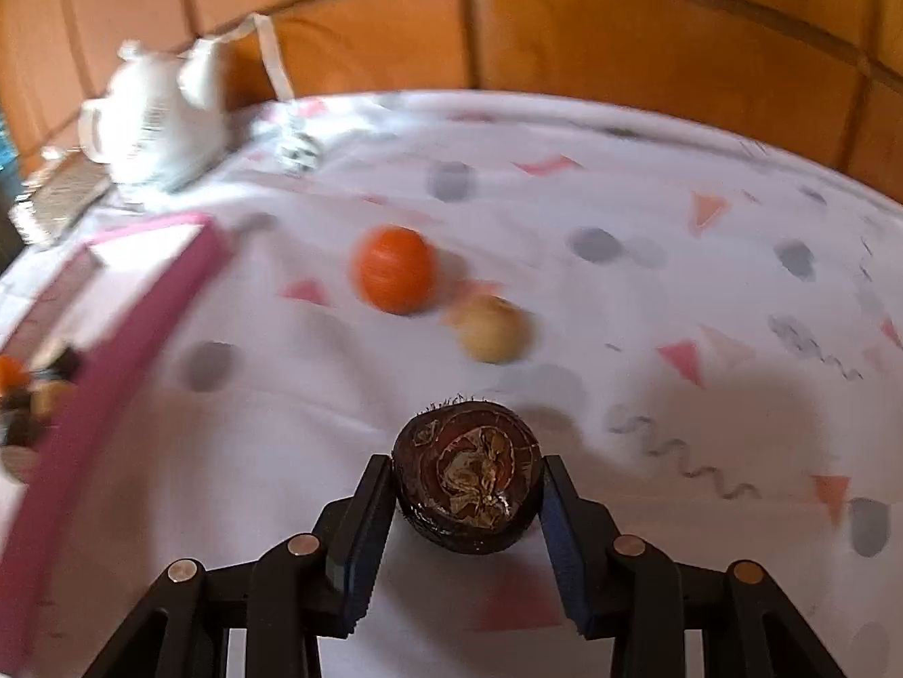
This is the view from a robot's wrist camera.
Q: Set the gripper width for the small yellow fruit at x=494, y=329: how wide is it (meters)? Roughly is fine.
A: roughly 0.03 meters
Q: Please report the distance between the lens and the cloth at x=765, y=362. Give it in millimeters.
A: roughly 162 millimeters
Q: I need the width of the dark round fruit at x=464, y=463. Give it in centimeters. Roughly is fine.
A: roughly 4 centimeters
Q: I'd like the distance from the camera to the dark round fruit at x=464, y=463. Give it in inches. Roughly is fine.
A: roughly 4 inches
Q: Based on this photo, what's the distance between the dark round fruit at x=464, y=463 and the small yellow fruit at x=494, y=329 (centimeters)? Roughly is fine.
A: roughly 7 centimeters
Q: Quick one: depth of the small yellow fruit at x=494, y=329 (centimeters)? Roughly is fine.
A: roughly 16 centimeters
